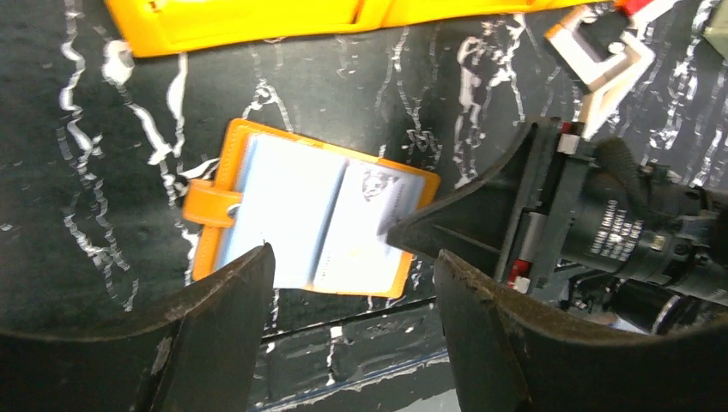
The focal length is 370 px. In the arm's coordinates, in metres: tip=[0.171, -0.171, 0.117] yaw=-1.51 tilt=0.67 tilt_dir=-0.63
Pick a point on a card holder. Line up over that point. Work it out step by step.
Card holder: pixel (304, 195)
Spot straight below the gripper: (287, 190)
Offset right in the picture ≈ 0.011 m
Offset up in the picture ≈ -0.005 m
Picture right, in the arm's axes = (cos(yaw), sin(yaw)) = (cos(-1.51), sin(-1.51)) = (0.061, -0.998)
Picture up, in the arm's axes = (-sin(yaw), cos(yaw)) = (0.998, 0.061)
Move = offset right * picture right + offset up * picture up = 0.011 * (0.061, -0.998) + (-0.005) * (0.998, 0.061) = (-0.004, -0.011) m
New position = tip + move = (0.171, -0.171) + (-0.004, -0.011) = (0.167, -0.182) m
Length of the move = sqrt((-0.004)^2 + (-0.011)^2) = 0.012 m
Already lined up (within 0.02 m)? 0.012 < 0.02, so yes
